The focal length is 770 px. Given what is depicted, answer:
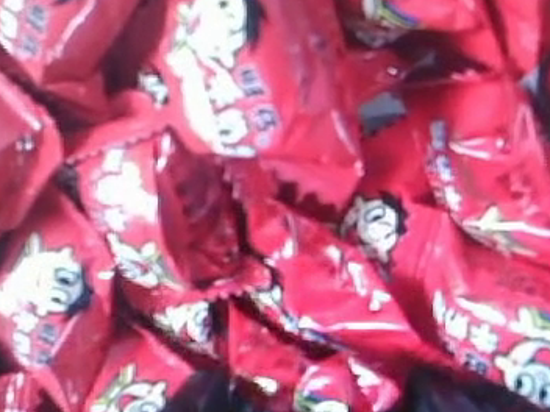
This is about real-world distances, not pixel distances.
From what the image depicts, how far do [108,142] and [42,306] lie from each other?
0.033 meters

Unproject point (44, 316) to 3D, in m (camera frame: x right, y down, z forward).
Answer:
(-0.039, 0.019, 0.135)

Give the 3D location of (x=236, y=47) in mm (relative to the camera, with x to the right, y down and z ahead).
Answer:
(-5, -20, 99)

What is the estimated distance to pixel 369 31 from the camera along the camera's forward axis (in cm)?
11.0

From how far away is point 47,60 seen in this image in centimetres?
12.3

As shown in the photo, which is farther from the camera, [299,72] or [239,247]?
[239,247]

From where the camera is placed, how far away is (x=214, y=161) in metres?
0.112

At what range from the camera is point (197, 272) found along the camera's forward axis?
121mm

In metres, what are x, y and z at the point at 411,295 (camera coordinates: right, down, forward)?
(0.022, 0.015, 0.123)

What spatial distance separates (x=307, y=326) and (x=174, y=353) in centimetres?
2.8

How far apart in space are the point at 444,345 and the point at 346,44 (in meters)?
0.049

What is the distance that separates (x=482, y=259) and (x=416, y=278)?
0.012m

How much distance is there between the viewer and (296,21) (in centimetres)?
9.8

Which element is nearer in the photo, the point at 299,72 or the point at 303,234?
the point at 299,72

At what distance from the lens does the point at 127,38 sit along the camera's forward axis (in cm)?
12.5

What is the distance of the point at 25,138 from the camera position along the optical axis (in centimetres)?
13.0

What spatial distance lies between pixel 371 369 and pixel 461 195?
3.0cm

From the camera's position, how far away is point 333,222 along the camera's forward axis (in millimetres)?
128

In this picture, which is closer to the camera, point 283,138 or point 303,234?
point 283,138

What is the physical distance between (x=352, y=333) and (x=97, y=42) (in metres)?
0.060

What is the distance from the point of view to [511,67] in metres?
0.107
